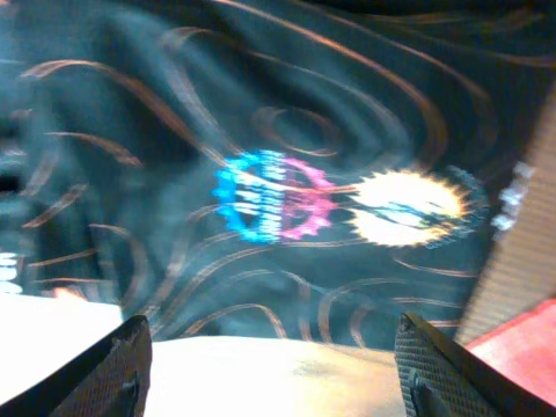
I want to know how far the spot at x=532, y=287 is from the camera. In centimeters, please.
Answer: 18.5 cm
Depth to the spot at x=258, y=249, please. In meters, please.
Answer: 0.175 m
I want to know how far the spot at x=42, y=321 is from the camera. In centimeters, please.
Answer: 19.6 cm
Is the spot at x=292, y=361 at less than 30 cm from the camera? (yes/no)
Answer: yes
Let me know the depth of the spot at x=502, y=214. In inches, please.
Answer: 6.6 in
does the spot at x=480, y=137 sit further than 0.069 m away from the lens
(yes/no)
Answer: yes
